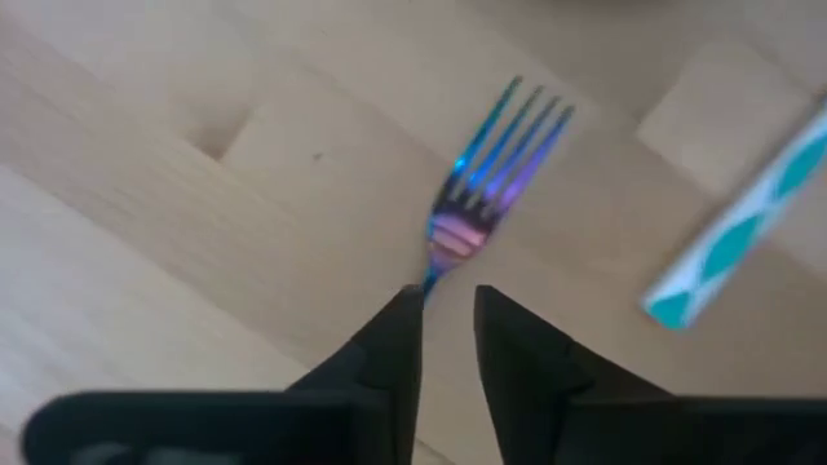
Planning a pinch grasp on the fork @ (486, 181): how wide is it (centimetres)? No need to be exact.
2 cm.
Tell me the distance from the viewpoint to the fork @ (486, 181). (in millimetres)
139 mm.
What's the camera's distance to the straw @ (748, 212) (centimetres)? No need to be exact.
14 cm.
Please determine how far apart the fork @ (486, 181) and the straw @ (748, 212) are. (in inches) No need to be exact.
3 in.
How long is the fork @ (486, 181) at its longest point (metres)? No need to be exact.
0.07 m.
